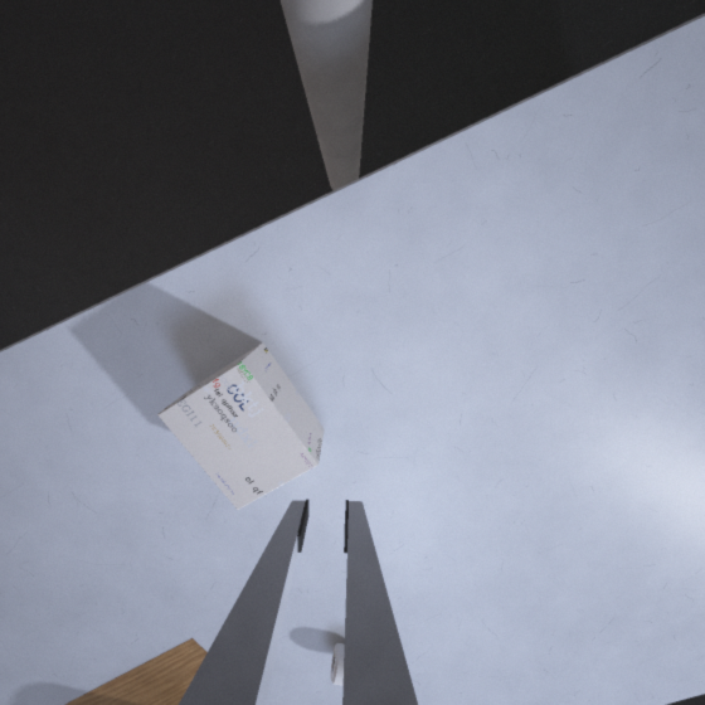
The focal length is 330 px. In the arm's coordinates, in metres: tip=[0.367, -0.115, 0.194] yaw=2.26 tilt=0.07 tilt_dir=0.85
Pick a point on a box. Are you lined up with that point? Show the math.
Box: pixel (247, 427)
Spot straight below the gripper: (340, 378)
Gap right in the image ≈ -0.062 m
Gap up in the image ≈ -0.017 m
Image right, in the arm's axes = (cos(yaw), sin(yaw)) = (cos(2.26), sin(2.26)) = (-0.636, 0.772)
Image up, in the arm's axes = (-sin(yaw), cos(yaw)) = (-0.772, -0.636)
Move = gap right * image right + gap up * image up = -0.062 * (-0.636, 0.772) + (-0.017) * (-0.772, -0.636) = (0.053, -0.037) m
Target = tip + move = (0.367, -0.115) + (0.053, -0.037) = (0.420, -0.152) m
Length of the move = sqrt(0.053^2 + (-0.037)^2) = 0.065 m
Lined up (within 0.02 m)? 0.065 >= 0.02, so no
